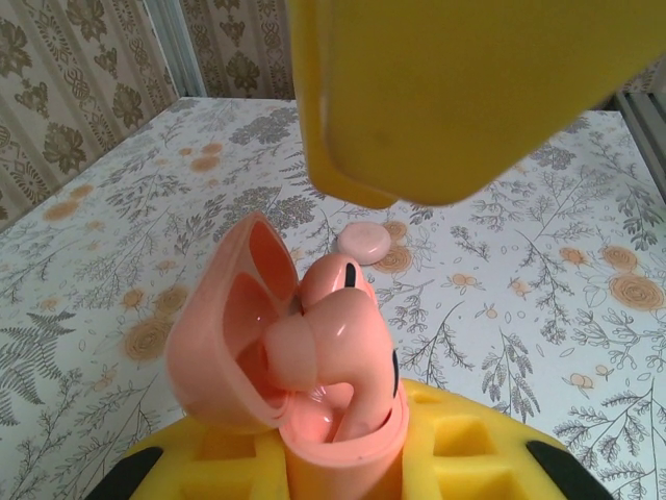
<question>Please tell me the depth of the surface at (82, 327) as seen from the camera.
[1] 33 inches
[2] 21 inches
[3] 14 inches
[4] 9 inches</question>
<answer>3</answer>
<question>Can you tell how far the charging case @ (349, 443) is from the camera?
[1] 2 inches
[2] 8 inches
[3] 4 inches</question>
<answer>1</answer>
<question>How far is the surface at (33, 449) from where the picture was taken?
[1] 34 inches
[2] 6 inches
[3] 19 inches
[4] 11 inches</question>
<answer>4</answer>
